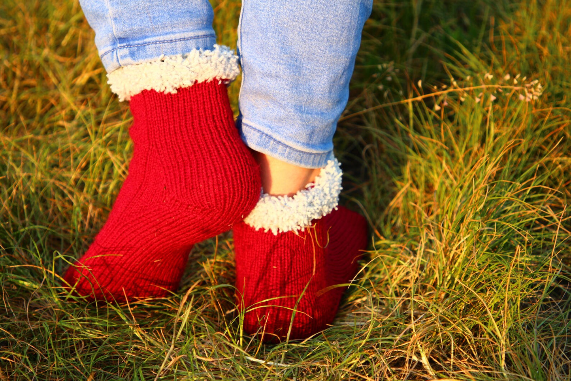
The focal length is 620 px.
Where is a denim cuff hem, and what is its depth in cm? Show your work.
Position in the image: (154, 50)
Opposite edges: (101, 60), (215, 39)
Apparent span = √((215 - 101)² + (60 - 39)²) = 116 px
Real span ≈ 11.5 cm
Depth = focal length · real span / apparent span = 620 · 11.5 / 116 = 61.5 cm
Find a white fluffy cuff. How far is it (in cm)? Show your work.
Position in the image: (174, 72)
Opposite edges: (107, 83), (237, 60)
Apparent span = √((237 - 107)² + (83 - 60)²) = 132 px
Real span ≈ 13.4 cm
Depth = focal length · real span / apparent span = 620 · 13.4 / 132 = 62.9 cm
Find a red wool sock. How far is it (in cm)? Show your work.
Position in the image: (169, 193)
Opposite edges: (111, 299), (225, 87)
Apparent span = √((225 - 111)² + (299 - 87)²) = 241 px
Real span ≈ 25.4 cm
Depth = focal length · real span / apparent span = 620 · 25.4 / 241 = 65.3 cm
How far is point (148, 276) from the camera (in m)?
0.72
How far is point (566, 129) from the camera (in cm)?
81.5
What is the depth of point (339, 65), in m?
0.62
